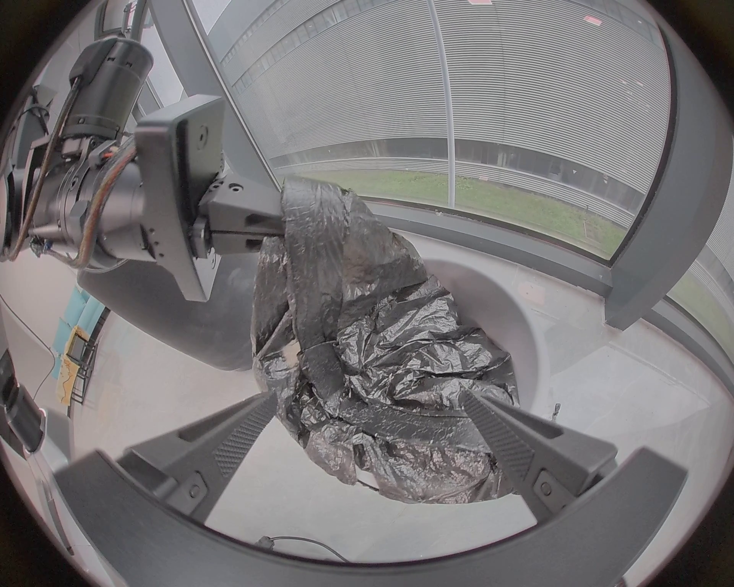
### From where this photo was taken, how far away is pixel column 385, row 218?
61 centimeters

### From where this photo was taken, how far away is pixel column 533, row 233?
41 centimeters

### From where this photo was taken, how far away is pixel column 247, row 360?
43 centimeters

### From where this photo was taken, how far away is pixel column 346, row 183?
68 centimeters

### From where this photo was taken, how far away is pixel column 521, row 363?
15 centimeters

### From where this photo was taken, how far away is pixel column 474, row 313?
22 centimeters

